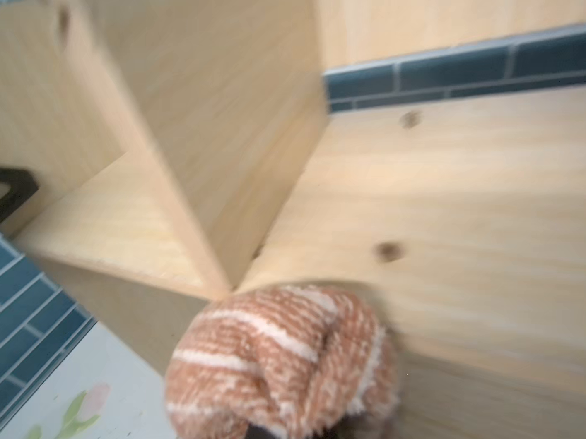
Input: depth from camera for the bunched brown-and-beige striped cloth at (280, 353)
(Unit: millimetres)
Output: Approximately 69 mm
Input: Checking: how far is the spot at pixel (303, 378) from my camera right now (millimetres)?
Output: Approximately 67 mm
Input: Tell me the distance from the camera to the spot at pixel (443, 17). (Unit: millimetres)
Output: Approximately 166 mm
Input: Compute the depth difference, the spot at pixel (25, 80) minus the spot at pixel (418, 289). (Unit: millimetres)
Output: Approximately 83 mm
